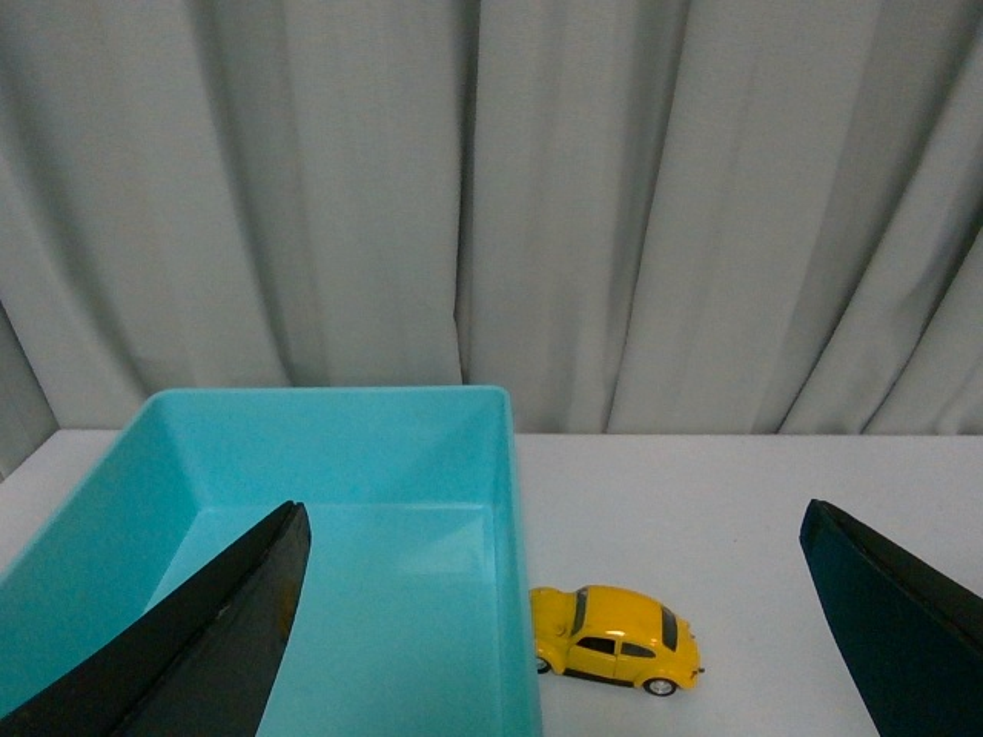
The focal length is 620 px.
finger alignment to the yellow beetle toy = right 5.7 cm, down 21.4 cm
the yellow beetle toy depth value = 32.5 cm
